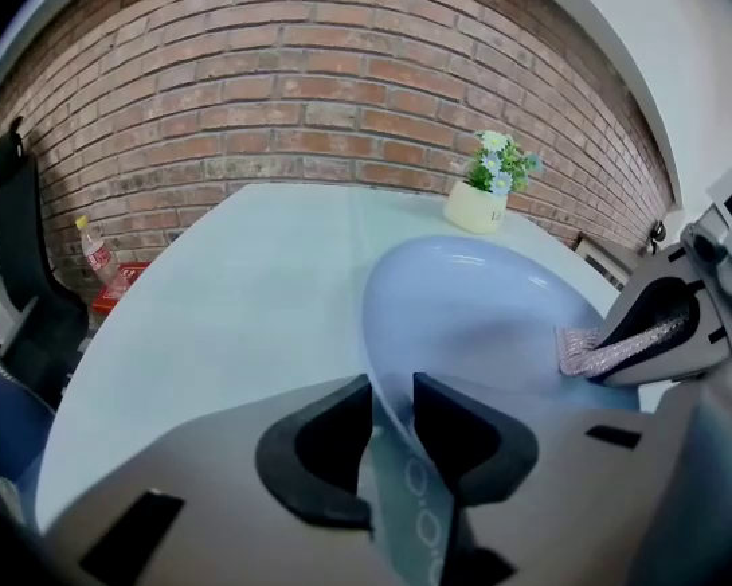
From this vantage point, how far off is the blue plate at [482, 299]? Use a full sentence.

The estimated depth of the blue plate at [482, 299] from the camera is 15.9 centimeters.

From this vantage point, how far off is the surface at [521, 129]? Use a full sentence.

The estimated depth of the surface at [521, 129] from the camera is 35.6 centimeters.

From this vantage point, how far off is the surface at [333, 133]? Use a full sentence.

The estimated depth of the surface at [333, 133] from the camera is 36.4 centimeters.

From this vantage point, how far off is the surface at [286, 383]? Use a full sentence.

The estimated depth of the surface at [286, 383] from the camera is 11.2 centimeters.

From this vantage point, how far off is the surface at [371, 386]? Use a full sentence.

The estimated depth of the surface at [371, 386] from the camera is 9.3 centimeters.

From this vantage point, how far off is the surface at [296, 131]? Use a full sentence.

The estimated depth of the surface at [296, 131] from the camera is 35.1 centimeters.

